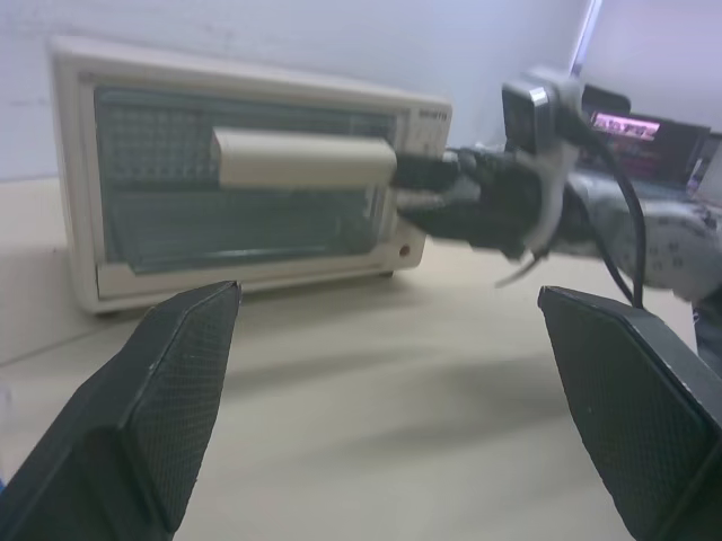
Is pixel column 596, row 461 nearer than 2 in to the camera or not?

Nope.

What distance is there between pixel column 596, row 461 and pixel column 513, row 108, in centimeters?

Estimated: 24.6 cm.

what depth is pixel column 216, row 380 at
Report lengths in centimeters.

It's about 8.5 cm away.

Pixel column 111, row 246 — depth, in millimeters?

Maybe 290 mm.

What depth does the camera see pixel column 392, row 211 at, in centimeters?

39.5 cm.

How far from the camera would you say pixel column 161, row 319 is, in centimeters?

Roughly 7.4 cm.

